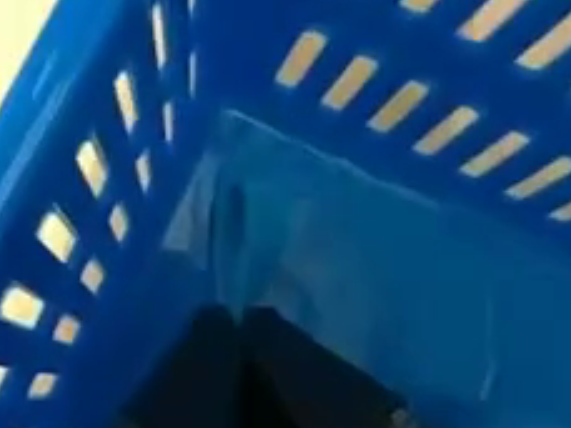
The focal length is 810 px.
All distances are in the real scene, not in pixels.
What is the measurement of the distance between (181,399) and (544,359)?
64mm

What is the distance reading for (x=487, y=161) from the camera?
12.0 cm

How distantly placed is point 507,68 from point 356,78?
0.070 ft

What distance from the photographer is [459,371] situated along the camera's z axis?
118 mm

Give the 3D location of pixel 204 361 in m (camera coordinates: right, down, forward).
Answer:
(-0.009, 0.016, 0.086)

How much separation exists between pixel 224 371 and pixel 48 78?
0.038m

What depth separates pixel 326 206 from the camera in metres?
0.117

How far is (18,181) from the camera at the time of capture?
59mm

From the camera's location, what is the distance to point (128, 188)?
0.304ft

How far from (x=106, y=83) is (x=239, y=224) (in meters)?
0.049

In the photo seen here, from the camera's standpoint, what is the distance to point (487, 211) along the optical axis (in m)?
0.121

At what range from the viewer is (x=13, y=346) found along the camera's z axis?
2.96 inches

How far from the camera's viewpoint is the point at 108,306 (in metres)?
0.103

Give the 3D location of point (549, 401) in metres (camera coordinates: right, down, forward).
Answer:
(0.036, 0.026, 0.120)

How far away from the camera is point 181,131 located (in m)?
0.106

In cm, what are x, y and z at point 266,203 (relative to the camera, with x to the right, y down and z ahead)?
(-0.3, -0.1, 11.5)

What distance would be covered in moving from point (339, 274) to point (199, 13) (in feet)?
0.142
